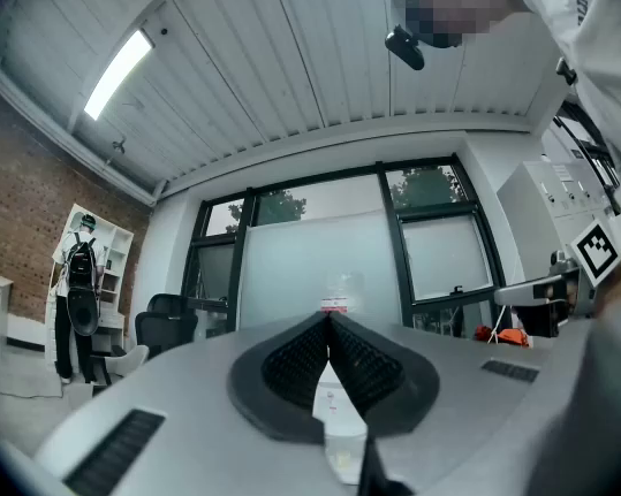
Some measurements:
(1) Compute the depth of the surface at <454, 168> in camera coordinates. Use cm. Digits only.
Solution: 146.4
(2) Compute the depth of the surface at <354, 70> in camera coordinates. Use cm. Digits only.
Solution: 104.1
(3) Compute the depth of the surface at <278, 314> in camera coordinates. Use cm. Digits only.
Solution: 168.2
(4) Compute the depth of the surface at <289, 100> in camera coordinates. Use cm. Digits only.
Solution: 136.0
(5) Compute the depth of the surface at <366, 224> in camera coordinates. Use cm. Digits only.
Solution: 164.5
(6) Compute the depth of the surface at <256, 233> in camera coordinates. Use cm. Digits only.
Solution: 206.8
